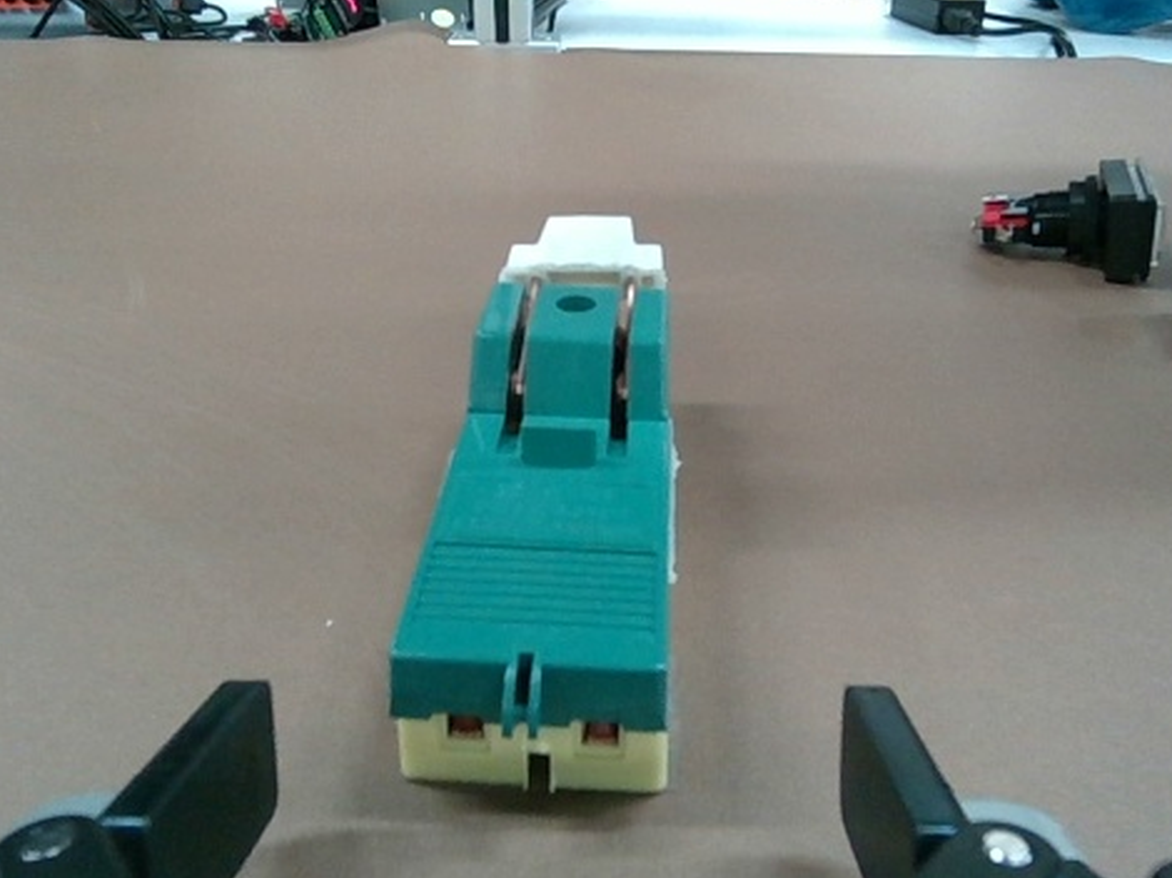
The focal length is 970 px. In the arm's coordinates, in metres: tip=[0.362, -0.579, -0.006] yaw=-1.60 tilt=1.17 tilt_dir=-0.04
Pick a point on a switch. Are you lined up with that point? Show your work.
Switch: at (549, 515)
Going straight down, the gripper lands at: (558, 740)
Offset right in the picture ≈ -0.003 m
Offset up in the picture ≈ 0.026 m
Picture right, in the arm's axes = (cos(yaw), sin(yaw)) = (cos(-1.60), sin(-1.60)) = (-0.029, -1.000)
Picture up, in the arm's axes = (-sin(yaw), cos(yaw)) = (1.000, -0.029)
Move = offset right * picture right + offset up * picture up = -0.003 * (-0.029, -1.000) + 0.026 * (1.000, -0.029) = (0.026, 0.002) m
Goal = tip + move = (0.362, -0.579) + (0.026, 0.002) = (0.388, -0.577) m
Distance to move = sqrt(0.026^2 + 0.002^2) = 0.026 m
Lined up (within 0.02 m)? 0.026 >= 0.02, so no
